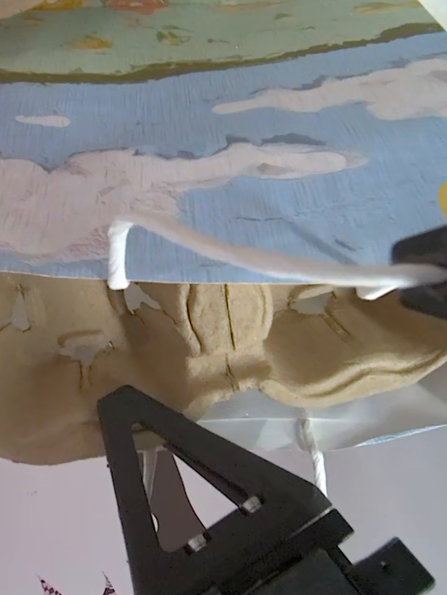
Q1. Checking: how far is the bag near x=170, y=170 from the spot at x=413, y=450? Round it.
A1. 0.63 meters

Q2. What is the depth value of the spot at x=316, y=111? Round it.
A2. 0.20 meters

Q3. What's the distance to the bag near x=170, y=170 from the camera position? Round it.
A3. 0.18 meters

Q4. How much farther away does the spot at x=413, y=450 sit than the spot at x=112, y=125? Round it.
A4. 0.53 meters

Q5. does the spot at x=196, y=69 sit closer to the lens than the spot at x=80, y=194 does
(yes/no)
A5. no

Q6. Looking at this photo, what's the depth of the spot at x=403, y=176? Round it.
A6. 0.18 meters

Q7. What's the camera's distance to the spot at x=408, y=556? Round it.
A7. 0.16 meters

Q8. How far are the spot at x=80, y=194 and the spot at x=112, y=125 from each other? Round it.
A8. 0.04 meters

